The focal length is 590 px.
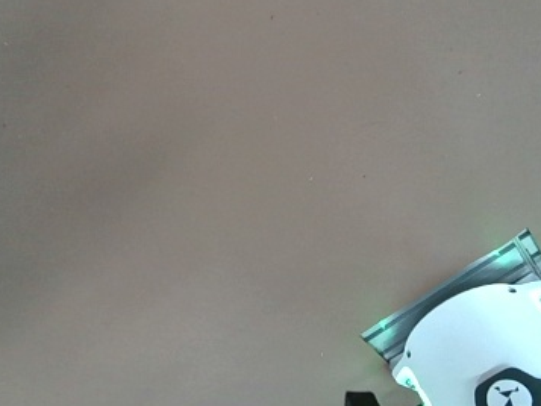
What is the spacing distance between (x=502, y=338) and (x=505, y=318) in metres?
0.024

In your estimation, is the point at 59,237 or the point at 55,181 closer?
the point at 55,181

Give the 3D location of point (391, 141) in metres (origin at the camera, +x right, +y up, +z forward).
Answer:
(0.095, 0.049, 0.477)

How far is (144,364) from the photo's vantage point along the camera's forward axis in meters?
0.557

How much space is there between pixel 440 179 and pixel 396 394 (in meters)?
0.322

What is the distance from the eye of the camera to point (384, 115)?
45.9 cm

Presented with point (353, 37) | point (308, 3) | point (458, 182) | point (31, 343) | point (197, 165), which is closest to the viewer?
point (308, 3)

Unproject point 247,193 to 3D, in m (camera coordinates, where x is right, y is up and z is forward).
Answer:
(-0.019, 0.008, 0.466)

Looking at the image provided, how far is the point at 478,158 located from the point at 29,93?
1.200 ft

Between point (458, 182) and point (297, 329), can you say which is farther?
point (297, 329)

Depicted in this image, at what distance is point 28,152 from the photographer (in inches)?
15.22

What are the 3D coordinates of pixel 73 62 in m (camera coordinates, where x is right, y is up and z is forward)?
(-0.124, 0.089, 0.358)

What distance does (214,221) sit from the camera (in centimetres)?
47.4

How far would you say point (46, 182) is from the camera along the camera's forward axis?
0.405 meters

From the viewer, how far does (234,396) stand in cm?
63.1

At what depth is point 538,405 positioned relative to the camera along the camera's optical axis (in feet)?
1.726

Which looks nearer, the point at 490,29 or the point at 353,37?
the point at 353,37

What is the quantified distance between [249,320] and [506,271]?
27.2 cm

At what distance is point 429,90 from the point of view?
17.95 inches

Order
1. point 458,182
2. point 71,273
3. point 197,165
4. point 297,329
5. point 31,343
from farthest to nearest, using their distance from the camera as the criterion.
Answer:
point 297,329
point 458,182
point 31,343
point 71,273
point 197,165

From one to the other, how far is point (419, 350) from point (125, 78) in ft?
1.342

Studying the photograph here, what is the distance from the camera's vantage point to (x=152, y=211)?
0.449 m

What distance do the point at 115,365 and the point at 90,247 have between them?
15.2 centimetres
